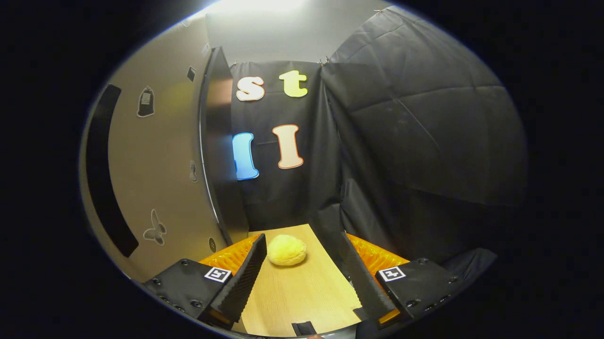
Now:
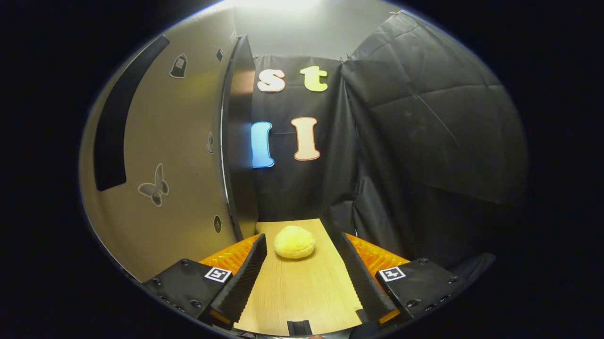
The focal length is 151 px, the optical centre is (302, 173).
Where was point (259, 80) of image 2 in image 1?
[238, 89]
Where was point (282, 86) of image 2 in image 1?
[261, 94]
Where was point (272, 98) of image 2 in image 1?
[252, 107]
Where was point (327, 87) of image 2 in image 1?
[307, 92]
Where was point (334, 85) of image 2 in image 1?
[314, 90]
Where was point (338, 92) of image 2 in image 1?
[318, 96]
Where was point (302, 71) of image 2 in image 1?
[281, 77]
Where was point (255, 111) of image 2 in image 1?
[235, 122]
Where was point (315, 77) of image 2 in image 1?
[294, 83]
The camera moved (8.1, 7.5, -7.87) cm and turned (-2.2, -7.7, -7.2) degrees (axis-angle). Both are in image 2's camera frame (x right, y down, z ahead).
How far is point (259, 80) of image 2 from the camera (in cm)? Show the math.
Same point in image 1: (238, 89)
Lens distortion: too large to triangulate
Estimated depth ≈ 87.7 cm
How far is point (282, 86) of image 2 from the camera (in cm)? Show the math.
Same point in image 1: (261, 94)
Lens distortion: too large to triangulate
Estimated depth ≈ 94.1 cm
